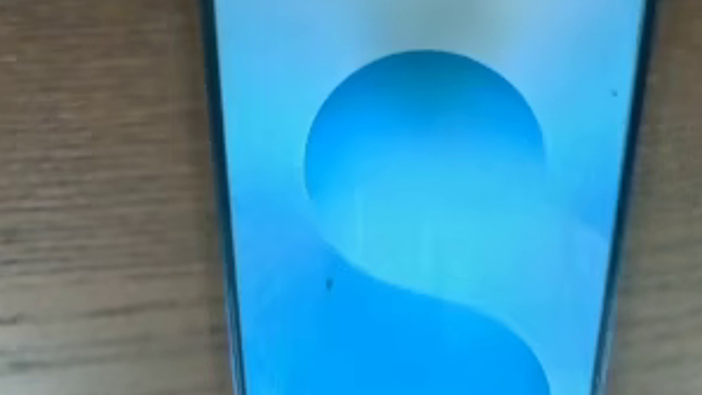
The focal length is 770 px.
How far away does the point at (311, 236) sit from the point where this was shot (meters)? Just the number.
0.144
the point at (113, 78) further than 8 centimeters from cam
yes
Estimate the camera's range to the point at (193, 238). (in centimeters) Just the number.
15.6
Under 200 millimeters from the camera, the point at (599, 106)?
yes
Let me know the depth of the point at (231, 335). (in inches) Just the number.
6.1
